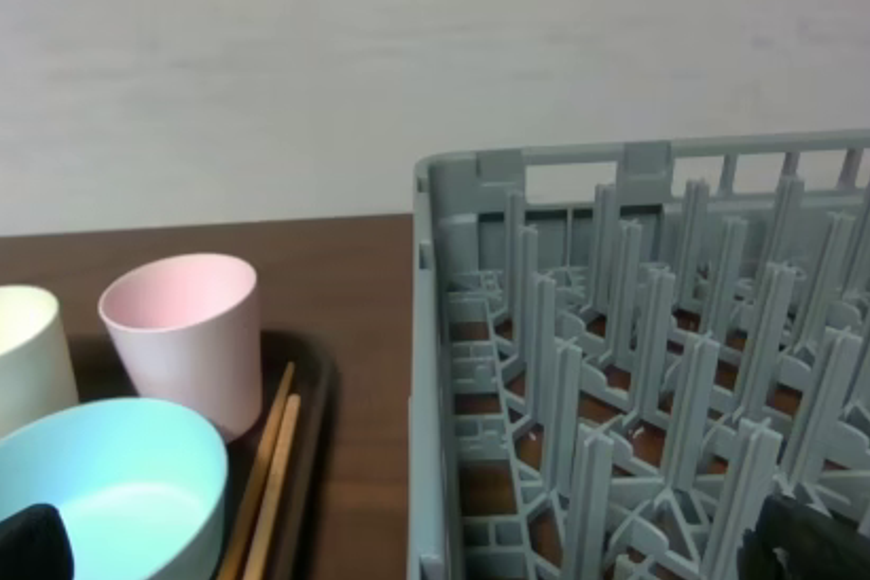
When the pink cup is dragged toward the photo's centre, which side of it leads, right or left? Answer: right
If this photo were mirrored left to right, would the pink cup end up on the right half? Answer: yes
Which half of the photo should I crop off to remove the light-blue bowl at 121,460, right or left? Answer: left
